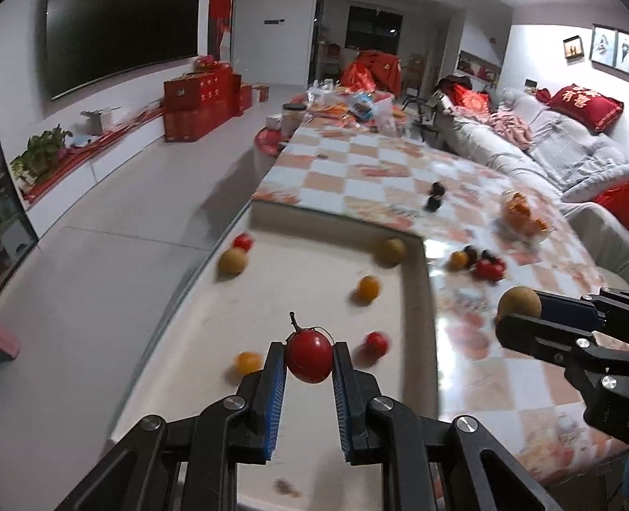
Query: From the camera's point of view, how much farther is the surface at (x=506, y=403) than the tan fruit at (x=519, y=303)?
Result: Roughly 7.9 cm farther from the camera.
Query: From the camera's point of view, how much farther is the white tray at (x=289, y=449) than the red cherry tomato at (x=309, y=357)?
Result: Roughly 4.8 cm farther from the camera.
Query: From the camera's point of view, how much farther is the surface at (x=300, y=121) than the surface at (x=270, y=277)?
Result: Roughly 73.1 cm farther from the camera.
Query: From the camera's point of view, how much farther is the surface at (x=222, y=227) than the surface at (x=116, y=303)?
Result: Roughly 37.6 cm farther from the camera.
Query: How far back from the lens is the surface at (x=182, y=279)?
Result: The surface at (x=182, y=279) sits about 97.8 cm away.
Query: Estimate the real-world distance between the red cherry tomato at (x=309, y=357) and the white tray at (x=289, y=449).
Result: Somewhere around 10.3 cm.
